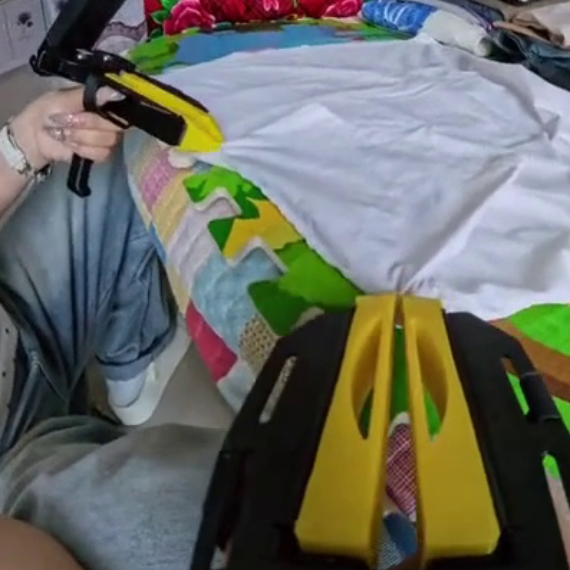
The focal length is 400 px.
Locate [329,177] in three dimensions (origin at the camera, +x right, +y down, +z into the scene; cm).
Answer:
(4.0, -10.3, 38.1)

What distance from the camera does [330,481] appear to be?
67 mm

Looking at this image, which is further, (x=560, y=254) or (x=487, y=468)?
(x=560, y=254)

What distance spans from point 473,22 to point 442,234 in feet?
3.070

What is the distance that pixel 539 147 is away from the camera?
423 millimetres

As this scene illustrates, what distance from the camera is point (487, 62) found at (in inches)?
27.03

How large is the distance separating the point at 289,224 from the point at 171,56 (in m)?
0.774

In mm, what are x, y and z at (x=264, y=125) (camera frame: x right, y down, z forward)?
(-33, -205, 513)

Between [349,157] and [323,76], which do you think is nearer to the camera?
[349,157]

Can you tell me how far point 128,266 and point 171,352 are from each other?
1.036 ft

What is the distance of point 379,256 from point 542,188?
0.199 m

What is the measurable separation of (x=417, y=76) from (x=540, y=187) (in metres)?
0.391

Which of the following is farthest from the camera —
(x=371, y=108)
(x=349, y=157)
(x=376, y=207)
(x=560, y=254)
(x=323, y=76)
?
(x=323, y=76)

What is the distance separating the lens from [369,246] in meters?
0.305

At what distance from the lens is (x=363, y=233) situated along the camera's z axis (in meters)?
0.318

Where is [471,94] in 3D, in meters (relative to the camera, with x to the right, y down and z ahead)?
(0.279, -0.311, 0.557)

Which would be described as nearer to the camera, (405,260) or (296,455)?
(296,455)

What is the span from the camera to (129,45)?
0.997 metres

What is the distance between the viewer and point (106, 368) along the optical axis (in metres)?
0.966

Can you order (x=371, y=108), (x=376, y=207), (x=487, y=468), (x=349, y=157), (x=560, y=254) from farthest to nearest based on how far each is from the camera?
1. (x=371, y=108)
2. (x=349, y=157)
3. (x=376, y=207)
4. (x=560, y=254)
5. (x=487, y=468)

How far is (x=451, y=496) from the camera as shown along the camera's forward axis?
0.194 ft

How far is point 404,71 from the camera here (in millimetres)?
688

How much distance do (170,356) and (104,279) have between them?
1.181 feet
